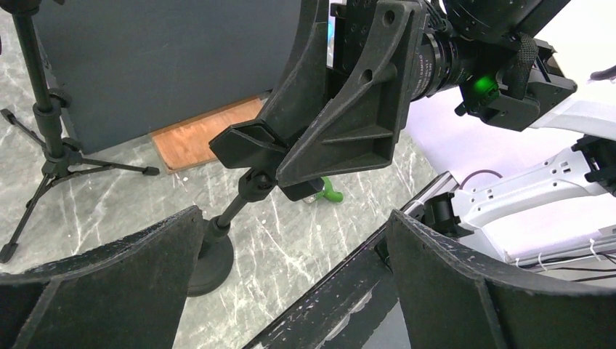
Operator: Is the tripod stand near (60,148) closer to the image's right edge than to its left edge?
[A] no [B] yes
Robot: [A]
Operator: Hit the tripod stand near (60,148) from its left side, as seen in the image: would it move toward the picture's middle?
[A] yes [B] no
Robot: [A]
